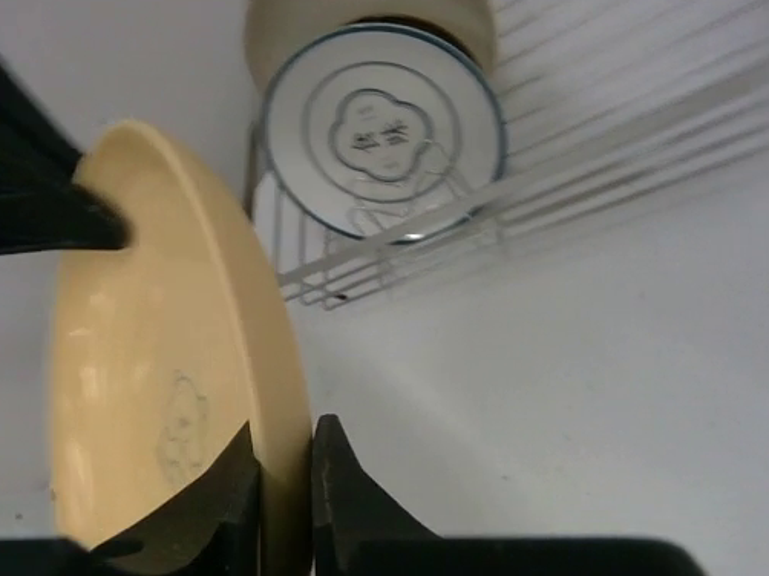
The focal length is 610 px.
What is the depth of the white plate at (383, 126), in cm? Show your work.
Real size ≈ 17.1 cm
Edge pixels: (271, 168), (482, 78)
Size in the image = √((482 − 271)² + (168 − 78)²) = 229 px
Distance = focal length × real size / size in the image = 610 × 17.1 / 229 = 45.6 cm
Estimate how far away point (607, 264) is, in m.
0.40
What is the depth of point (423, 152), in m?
0.45
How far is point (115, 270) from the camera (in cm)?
24.4
